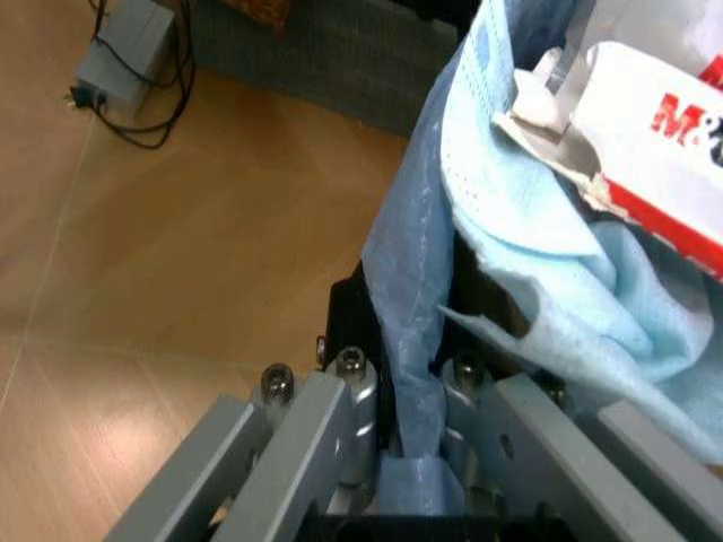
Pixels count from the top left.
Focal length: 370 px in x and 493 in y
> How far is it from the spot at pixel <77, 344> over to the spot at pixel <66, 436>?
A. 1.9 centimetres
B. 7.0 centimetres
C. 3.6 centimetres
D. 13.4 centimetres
D
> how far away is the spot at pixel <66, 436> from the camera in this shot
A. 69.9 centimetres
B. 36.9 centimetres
A
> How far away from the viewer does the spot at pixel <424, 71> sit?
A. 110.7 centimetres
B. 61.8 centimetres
A
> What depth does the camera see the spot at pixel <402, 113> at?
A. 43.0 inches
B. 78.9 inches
A
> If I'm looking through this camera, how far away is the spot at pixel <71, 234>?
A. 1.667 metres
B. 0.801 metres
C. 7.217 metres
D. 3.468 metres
B
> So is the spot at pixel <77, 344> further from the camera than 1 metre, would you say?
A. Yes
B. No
B
